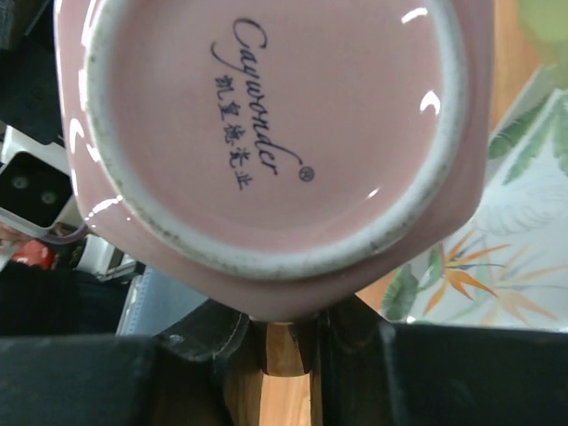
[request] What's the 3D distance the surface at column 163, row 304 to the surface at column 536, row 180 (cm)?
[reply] 64.2 cm
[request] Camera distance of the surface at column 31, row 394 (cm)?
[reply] 3.2 cm
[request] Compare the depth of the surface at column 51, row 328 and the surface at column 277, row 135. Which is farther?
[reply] the surface at column 51, row 328
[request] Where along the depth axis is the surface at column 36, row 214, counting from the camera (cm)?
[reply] 25.1 cm
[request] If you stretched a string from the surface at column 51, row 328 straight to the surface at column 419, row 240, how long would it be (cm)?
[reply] 95.6 cm
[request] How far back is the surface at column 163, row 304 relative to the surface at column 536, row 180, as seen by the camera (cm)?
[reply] 46.9 cm
